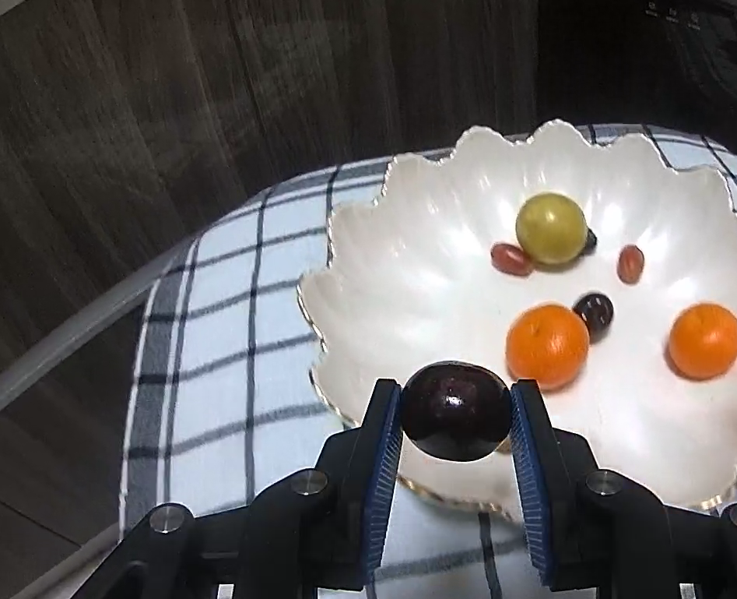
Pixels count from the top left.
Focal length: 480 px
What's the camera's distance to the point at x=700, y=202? 25.9cm.
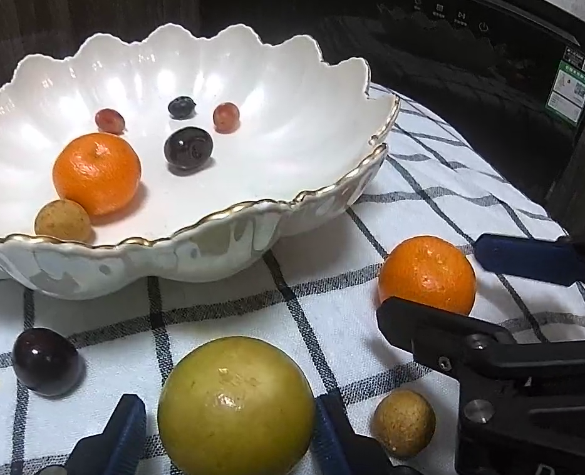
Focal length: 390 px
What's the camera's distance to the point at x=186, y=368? 9.6cm.
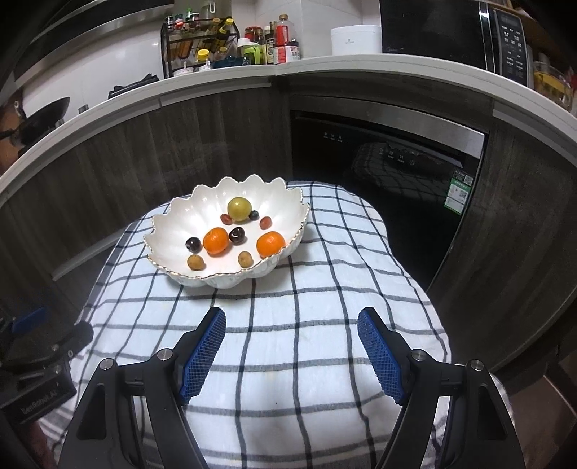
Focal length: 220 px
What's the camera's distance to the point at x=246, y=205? 40.9cm.
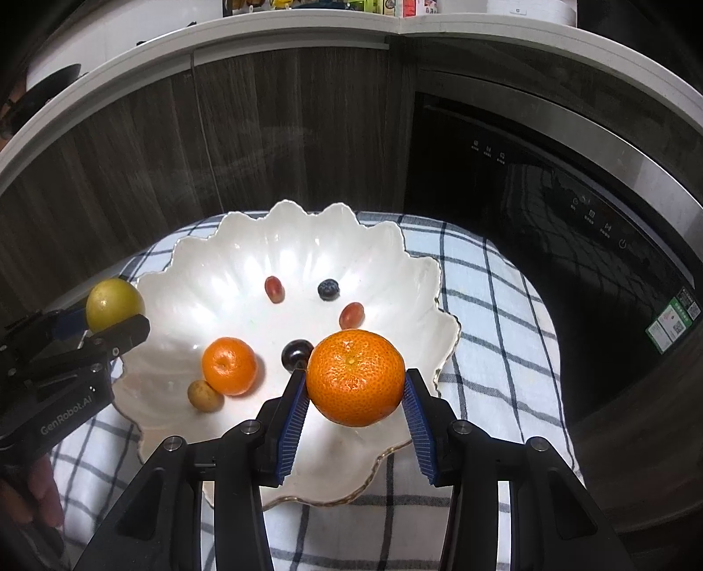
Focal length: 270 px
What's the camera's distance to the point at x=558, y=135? 21.8cm.
